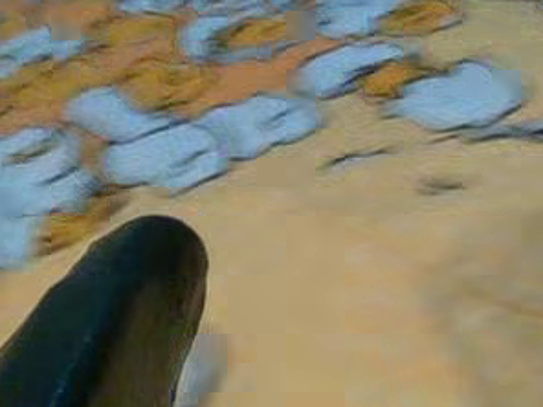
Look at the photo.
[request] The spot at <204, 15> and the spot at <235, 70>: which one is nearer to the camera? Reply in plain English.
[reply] Looking at the spot at <204, 15> and the spot at <235, 70>, what sits nearer the lens is the spot at <235, 70>.
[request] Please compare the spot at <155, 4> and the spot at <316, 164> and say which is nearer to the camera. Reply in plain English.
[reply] Of the two, the spot at <155, 4> and the spot at <316, 164>, the one nearest the camera is the spot at <316, 164>.
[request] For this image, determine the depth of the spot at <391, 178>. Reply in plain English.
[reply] Looking through the camera, the spot at <391, 178> is about 42.3 cm away.
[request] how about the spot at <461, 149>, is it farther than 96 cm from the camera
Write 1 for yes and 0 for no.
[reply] 0
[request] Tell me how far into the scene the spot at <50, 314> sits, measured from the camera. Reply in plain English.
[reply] The distance from the camera to the spot at <50, 314> is 7.7 cm.
